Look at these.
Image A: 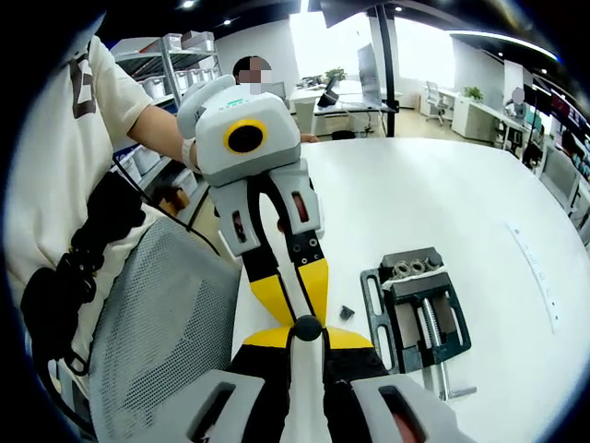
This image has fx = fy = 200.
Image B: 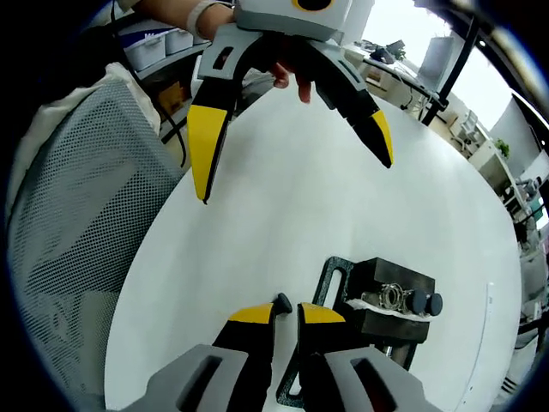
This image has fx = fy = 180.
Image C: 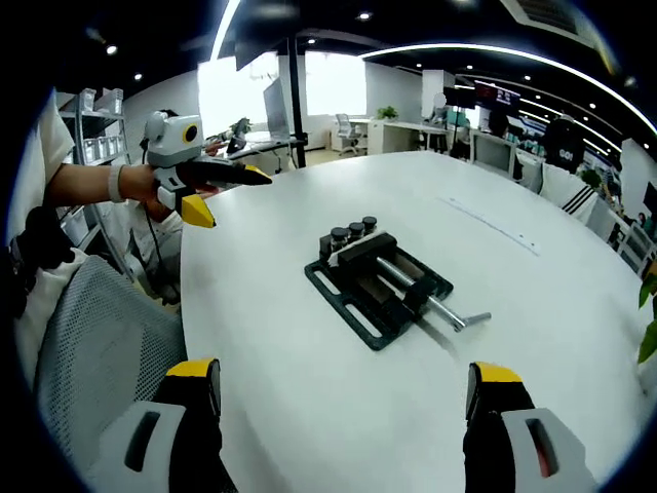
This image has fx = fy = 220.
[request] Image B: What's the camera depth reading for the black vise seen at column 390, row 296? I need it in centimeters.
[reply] Approximately 11.0 cm.
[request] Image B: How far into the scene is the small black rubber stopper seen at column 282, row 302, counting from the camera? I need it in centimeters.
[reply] Approximately 13.5 cm.
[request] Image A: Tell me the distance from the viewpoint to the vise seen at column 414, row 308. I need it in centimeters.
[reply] Approximately 20.0 cm.
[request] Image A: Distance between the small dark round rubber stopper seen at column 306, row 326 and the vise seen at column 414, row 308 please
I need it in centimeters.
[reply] Approximately 16.2 cm.
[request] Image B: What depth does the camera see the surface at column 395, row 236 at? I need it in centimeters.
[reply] Approximately 18.7 cm.
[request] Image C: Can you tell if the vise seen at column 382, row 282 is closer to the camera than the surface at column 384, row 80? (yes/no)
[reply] Yes.
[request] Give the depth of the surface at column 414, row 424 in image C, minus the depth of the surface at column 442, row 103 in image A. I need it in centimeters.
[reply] -214.6 cm.
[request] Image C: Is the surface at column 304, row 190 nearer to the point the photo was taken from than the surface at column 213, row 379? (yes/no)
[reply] No.
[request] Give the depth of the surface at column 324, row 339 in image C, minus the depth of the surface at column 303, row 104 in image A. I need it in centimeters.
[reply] -159.0 cm.
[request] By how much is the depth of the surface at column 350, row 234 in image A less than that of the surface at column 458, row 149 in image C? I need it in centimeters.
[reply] 265.5 cm.
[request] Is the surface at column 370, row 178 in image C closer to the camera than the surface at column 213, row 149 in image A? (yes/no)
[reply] No.
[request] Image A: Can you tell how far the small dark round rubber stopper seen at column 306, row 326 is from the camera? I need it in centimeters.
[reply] Approximately 11.6 cm.
